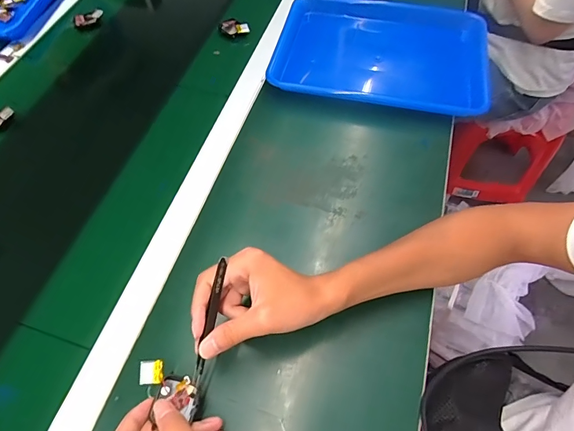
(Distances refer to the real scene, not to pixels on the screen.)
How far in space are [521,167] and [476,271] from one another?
1145 millimetres

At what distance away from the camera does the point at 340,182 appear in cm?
51.0

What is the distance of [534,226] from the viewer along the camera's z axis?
388mm

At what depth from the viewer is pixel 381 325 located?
1.348 feet

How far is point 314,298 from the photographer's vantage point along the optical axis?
1.156ft

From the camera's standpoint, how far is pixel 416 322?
41.2cm

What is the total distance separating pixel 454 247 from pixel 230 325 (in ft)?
0.790

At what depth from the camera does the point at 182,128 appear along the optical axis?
0.593 metres

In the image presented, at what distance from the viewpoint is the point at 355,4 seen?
2.230 feet

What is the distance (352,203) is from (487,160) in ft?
3.501

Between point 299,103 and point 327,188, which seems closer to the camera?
point 327,188

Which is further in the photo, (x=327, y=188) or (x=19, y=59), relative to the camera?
(x=19, y=59)

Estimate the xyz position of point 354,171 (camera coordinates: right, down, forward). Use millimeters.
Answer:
(91, -59, 519)

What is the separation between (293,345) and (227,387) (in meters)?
0.078

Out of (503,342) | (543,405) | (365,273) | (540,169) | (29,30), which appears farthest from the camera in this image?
(540,169)

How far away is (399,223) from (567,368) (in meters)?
0.918

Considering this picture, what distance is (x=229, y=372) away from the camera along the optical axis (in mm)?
388

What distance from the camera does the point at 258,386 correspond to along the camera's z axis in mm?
381

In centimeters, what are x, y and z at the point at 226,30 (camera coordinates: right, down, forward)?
(-10.8, -33.1, 67.7)

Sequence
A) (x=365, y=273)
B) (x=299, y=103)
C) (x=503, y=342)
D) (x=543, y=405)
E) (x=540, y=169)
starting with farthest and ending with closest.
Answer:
(x=540, y=169)
(x=503, y=342)
(x=299, y=103)
(x=543, y=405)
(x=365, y=273)

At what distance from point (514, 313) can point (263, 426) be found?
78.9 cm

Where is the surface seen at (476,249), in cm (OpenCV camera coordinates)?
(19.5, 3.5, 39.6)

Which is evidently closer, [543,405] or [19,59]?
[543,405]
